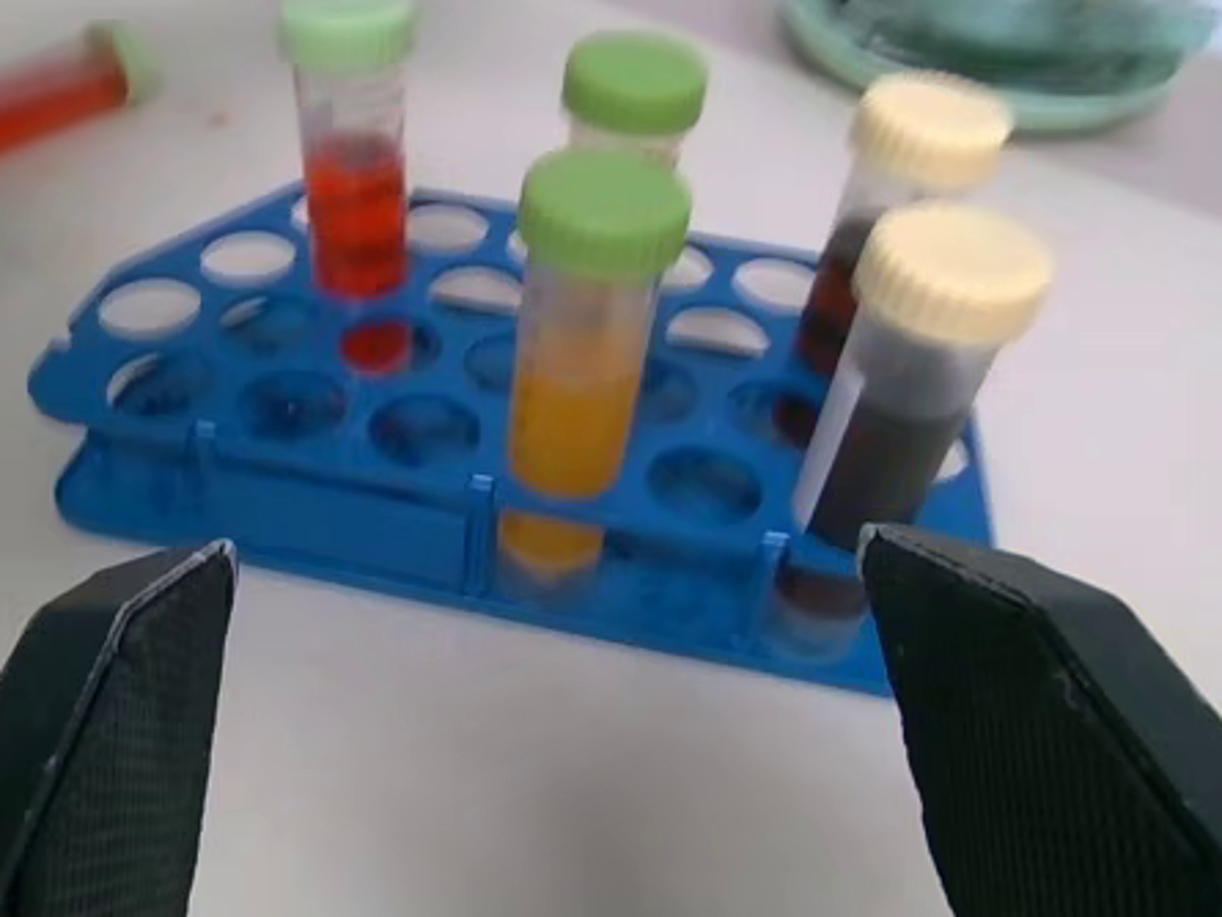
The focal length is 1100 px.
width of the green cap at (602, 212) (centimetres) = 3.2
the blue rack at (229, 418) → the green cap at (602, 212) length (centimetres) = 10.8
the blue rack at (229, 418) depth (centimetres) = 26.7
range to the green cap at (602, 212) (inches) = 8.2
